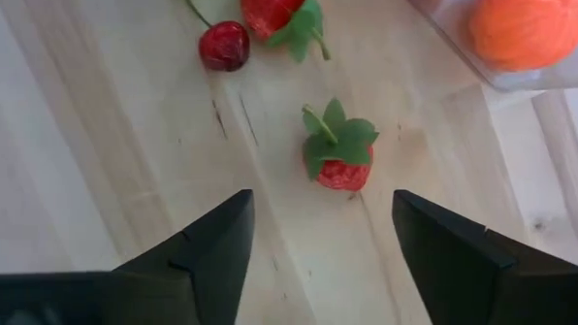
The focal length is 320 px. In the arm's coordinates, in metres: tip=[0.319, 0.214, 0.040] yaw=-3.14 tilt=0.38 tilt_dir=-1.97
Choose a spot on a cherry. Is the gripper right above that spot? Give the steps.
Cherry: at (224, 47)
Spot straight below the gripper: (309, 185)
Error right in the picture ≈ -0.039 m
Error up in the picture ≈ 0.060 m
Picture right, in the arm's axes = (cos(yaw), sin(yaw)) = (cos(-3.14), sin(-3.14)) = (-1.000, -0.002)
Picture up, in the arm's axes = (-sin(yaw), cos(yaw)) = (0.002, -1.000)
Move = error right × picture right + error up × picture up = -0.039 × (-1.000, -0.002) + 0.060 × (0.002, -1.000) = (0.039, -0.060) m
Target = tip + move = (0.319, 0.214) + (0.039, -0.060) = (0.358, 0.154) m
Distance to move = √(0.039² + (-0.060)²) = 0.072 m
Lined up (within 0.02 m)? 0.072 ≥ 0.02, so no
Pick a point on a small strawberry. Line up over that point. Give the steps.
Small strawberry: at (339, 160)
Spot straight below the gripper: (309, 185)
Error right in the picture ≈ 0.008 m
Error up in the picture ≈ 0.013 m
Picture right, in the arm's axes = (cos(yaw), sin(yaw)) = (cos(-3.14), sin(-3.14)) = (-1.000, -0.002)
Picture up, in the arm's axes = (-sin(yaw), cos(yaw)) = (0.002, -1.000)
Move = error right × picture right + error up × picture up = 0.008 × (-1.000, -0.002) + 0.013 × (0.002, -1.000) = (-0.008, -0.013) m
Target = tip + move = (0.319, 0.214) + (-0.008, -0.013) = (0.311, 0.201) m
Distance to move = √((-0.008)² + (-0.013)²) = 0.015 m
Already lined up (within 0.02 m)? 0.015 < 0.02, so yes
